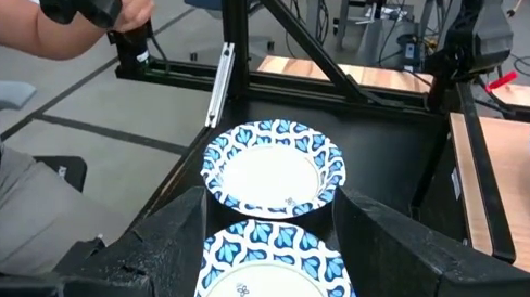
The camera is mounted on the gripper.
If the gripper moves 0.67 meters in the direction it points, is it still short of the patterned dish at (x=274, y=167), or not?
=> Nope.
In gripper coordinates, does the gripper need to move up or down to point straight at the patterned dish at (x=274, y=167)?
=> Down.
